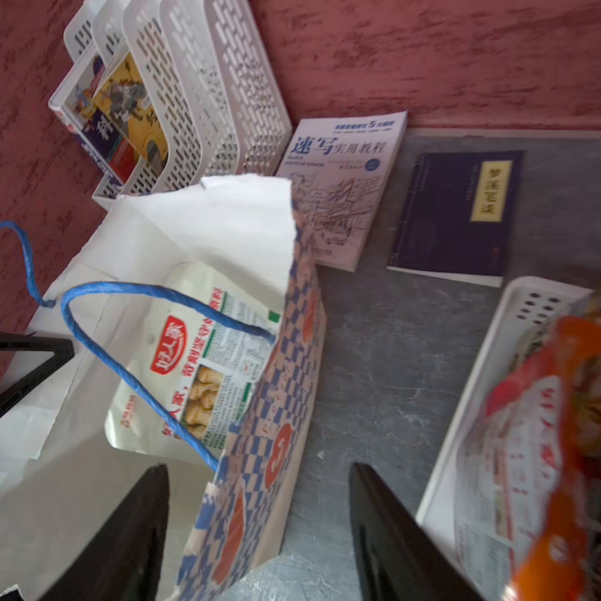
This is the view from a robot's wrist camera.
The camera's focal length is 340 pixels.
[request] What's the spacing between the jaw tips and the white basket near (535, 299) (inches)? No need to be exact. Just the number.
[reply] 14
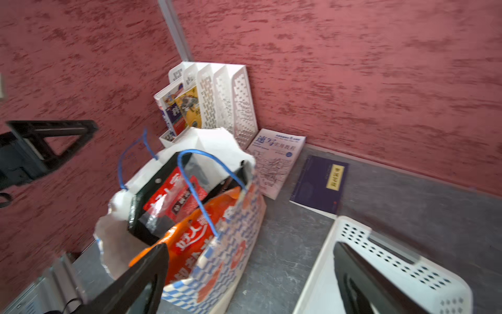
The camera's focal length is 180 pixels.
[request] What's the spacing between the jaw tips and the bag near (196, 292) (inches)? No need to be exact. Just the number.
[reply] 8
